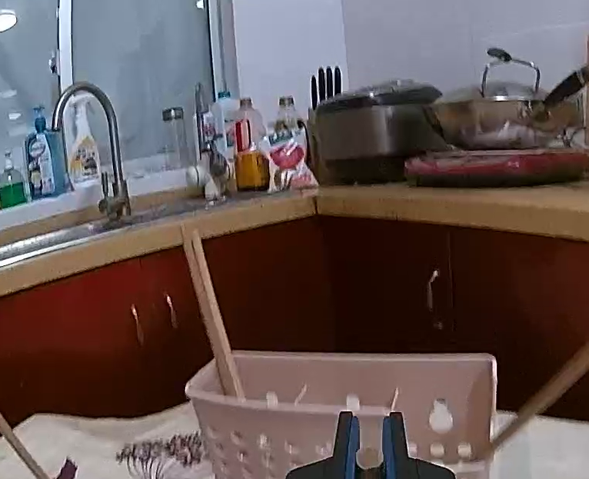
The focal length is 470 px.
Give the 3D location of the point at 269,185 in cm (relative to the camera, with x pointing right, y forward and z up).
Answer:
(-6.7, 125.1, 14.2)

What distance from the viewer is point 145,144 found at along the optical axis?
1535mm

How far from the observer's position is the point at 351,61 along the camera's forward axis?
5.531ft

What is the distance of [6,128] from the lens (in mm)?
1297

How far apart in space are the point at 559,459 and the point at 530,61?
1.06m

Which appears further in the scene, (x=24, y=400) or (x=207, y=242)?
(x=207, y=242)

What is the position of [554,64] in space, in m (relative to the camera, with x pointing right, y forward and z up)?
(0.630, 1.015, 0.469)

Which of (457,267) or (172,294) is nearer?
(457,267)

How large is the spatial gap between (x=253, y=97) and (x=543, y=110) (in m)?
1.01

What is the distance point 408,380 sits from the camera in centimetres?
28.3

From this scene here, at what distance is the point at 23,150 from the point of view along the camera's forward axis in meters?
1.21

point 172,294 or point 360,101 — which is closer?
point 172,294

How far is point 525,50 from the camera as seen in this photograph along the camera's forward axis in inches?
42.43

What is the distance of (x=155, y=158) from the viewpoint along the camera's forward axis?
1530 millimetres

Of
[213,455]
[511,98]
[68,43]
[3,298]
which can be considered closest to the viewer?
[213,455]

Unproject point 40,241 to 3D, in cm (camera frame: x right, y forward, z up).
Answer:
(-64.8, 108.4, 1.8)

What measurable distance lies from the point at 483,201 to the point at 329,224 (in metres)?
0.41

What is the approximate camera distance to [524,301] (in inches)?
23.52

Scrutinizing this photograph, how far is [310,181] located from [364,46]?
2.296 ft

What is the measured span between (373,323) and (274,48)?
42.27 inches

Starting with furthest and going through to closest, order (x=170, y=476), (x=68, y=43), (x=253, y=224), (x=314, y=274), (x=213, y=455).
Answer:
(x=68, y=43) > (x=314, y=274) > (x=253, y=224) > (x=170, y=476) > (x=213, y=455)

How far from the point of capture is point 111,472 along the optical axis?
16.81 inches

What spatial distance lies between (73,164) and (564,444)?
1.37 m
